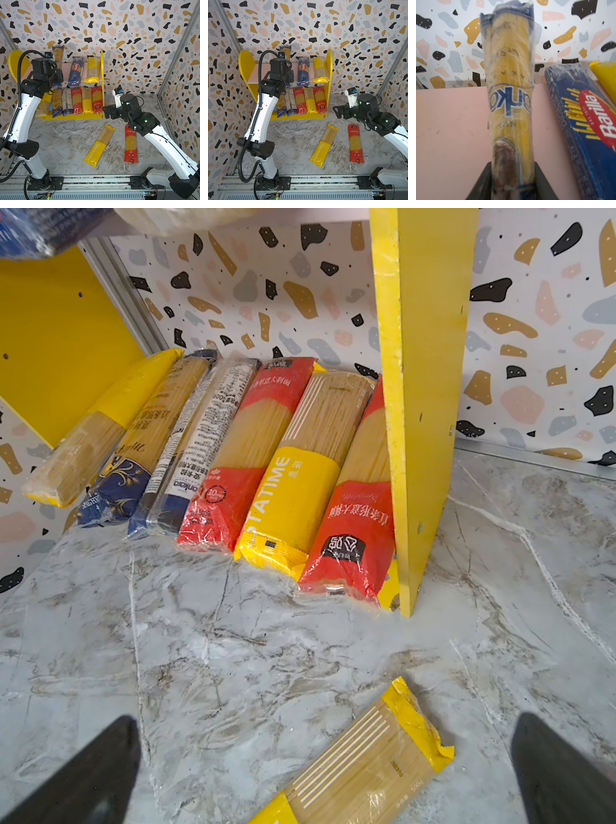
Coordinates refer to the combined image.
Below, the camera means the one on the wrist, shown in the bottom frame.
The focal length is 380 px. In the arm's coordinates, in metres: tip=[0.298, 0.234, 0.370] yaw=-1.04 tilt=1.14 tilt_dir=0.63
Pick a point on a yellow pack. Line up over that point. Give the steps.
Yellow pack: at (356, 786)
Spot straight below the gripper: (396, 805)
Offset right in the picture ≈ -0.036 m
Offset up in the picture ≈ 0.014 m
Picture right, in the arm's axes = (cos(yaw), sin(yaw)) = (cos(-1.04), sin(-1.04)) = (0.506, -0.862)
Picture up, in the arm's axes = (-sin(yaw), cos(yaw)) = (0.862, 0.506)
Move = offset right × picture right + offset up × picture up = -0.036 × (0.506, -0.862) + 0.014 × (0.862, 0.506) = (-0.006, 0.038) m
Target = tip + move = (0.298, 0.234) + (-0.006, 0.038) = (0.292, 0.272) m
Length of the move = √((-0.006)² + 0.038²) = 0.038 m
Lined up already (within 0.02 m)? 0.038 ≥ 0.02, so no
